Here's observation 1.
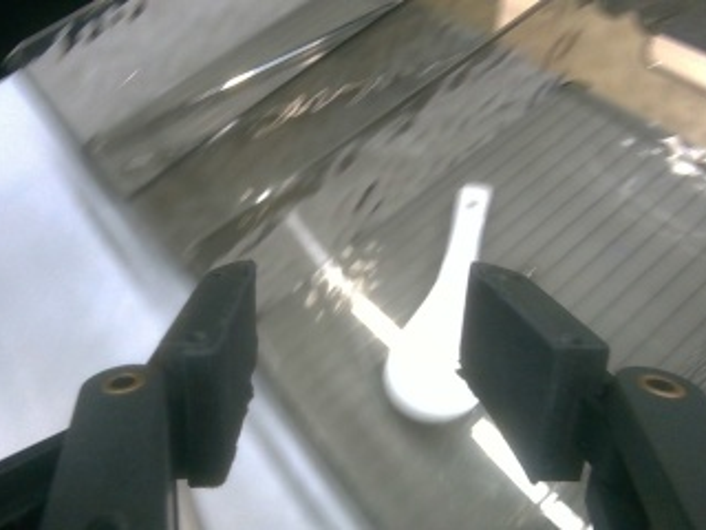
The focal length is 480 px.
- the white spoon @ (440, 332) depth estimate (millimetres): 218
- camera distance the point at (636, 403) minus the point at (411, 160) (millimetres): -223
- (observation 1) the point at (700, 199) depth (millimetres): 260
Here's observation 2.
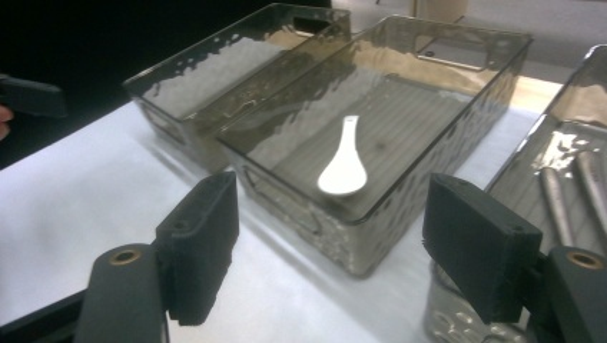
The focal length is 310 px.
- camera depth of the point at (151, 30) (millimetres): 543
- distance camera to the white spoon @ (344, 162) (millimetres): 295
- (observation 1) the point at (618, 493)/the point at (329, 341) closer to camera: point at (618, 493)
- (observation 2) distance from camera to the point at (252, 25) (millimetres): 466
